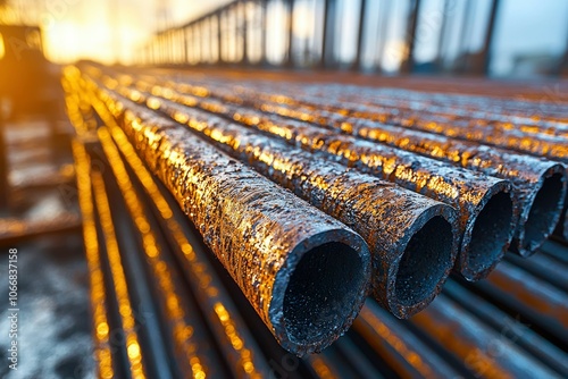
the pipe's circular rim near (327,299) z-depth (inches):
8.7
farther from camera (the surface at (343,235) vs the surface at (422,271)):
surface at (422,271)
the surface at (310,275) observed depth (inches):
9.2
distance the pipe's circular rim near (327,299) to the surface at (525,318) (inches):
7.3
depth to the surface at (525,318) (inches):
12.9
